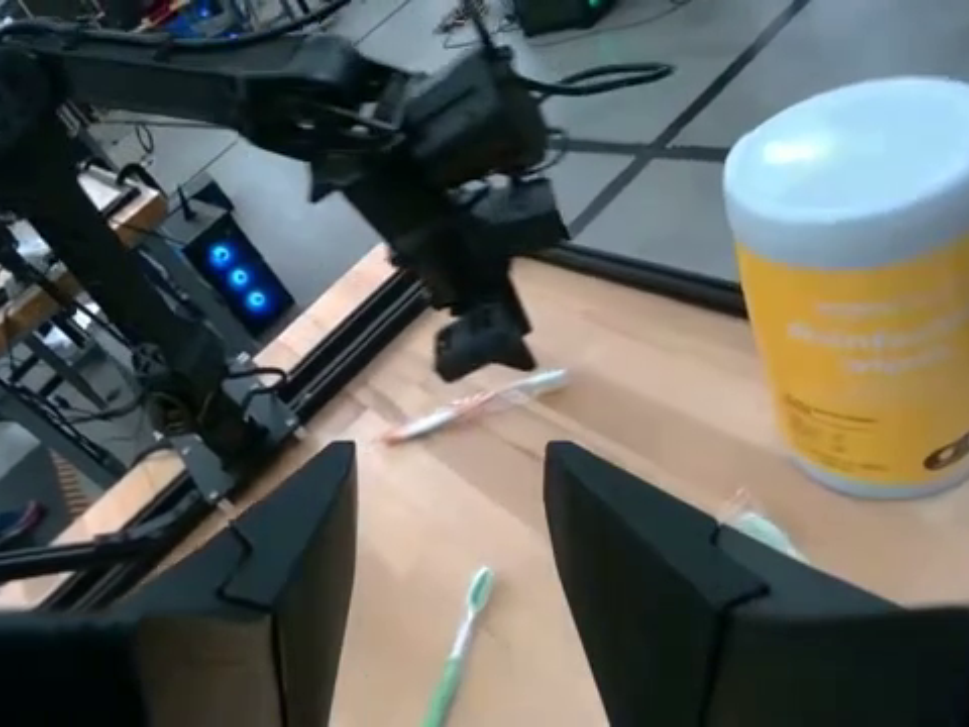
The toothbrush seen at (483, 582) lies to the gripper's right.
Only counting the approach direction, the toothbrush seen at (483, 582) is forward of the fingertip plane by twenty-nine centimetres.
